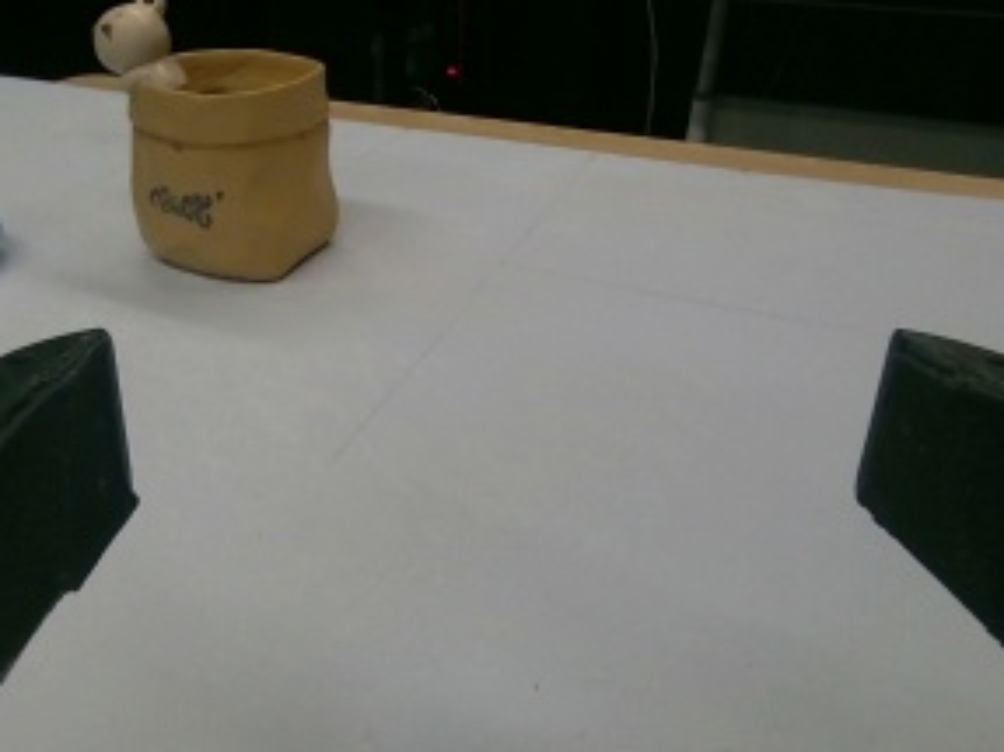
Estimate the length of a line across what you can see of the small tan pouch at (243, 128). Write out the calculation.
True size ~ 7.9 cm
Edge pixels: (132, 156), (326, 109)
Size in pixels = sqrt((326 - 132)**2 + (156 - 109)**2) = 200 px
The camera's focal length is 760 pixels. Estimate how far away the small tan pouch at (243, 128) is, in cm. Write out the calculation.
Distance from the camera = focal length * true size / size in pixels = 760 * 7.9 / 200 = 30.0 cm
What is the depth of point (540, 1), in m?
1.761
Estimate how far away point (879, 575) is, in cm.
17.8
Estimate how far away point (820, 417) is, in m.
0.228
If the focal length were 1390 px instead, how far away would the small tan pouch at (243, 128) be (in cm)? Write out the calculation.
Distance from the camera = focal length * true size / size in pixels = 1390 * 7.9 / 200 = 54.9 cm
